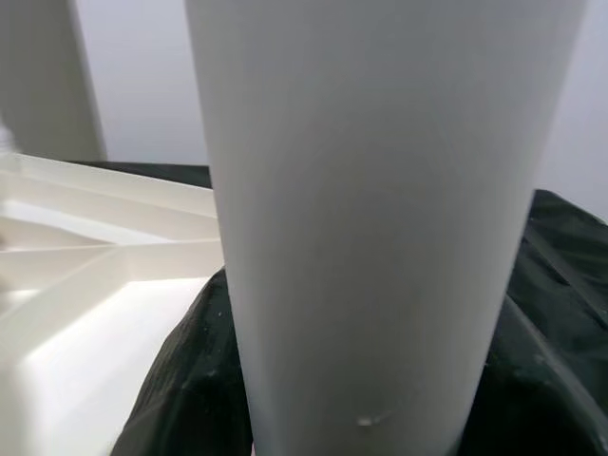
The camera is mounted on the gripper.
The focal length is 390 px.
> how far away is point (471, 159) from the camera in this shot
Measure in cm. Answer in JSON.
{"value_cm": 4.6}
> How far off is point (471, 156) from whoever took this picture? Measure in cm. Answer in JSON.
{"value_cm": 4.6}
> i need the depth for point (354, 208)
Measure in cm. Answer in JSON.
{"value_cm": 4.7}
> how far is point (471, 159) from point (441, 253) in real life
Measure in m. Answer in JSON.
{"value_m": 0.013}
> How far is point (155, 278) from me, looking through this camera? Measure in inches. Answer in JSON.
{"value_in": 10.5}
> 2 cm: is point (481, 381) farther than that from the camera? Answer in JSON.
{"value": true}
